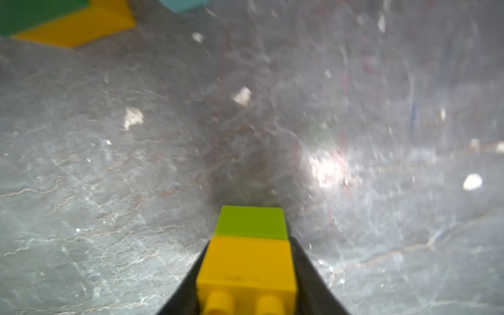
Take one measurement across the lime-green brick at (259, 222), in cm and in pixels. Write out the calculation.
Actual size ≈ 3.1 cm
Edge pixels: (218, 219), (285, 224)
Size in pixels = √((285 − 218)² + (224 − 219)²) = 67 px
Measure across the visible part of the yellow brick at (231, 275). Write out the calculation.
Actual size ≈ 3.3 cm
Edge pixels: (198, 275), (294, 275)
Size in pixels = 294 − 198 = 96 px
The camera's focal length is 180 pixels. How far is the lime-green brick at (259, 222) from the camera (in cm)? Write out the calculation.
Distance from the camera = focal length × actual size ÷ size in pixels = 180 × 3.1 ÷ 67 = 8.3 cm
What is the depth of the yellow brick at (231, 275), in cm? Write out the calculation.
Distance from the camera = focal length × actual size ÷ size in pixels = 180 × 3.3 ÷ 96 = 6.2 cm
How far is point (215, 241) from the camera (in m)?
0.07
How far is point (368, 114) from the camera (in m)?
0.07
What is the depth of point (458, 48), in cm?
6.6
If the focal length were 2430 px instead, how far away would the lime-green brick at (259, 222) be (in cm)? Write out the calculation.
Distance from the camera = focal length × actual size ÷ size in pixels = 2430 × 3.1 ÷ 67 = 112.4 cm
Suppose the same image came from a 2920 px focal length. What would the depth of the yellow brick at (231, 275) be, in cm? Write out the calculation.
Distance from the camera = focal length × actual size ÷ size in pixels = 2920 × 3.3 ÷ 96 = 100.4 cm
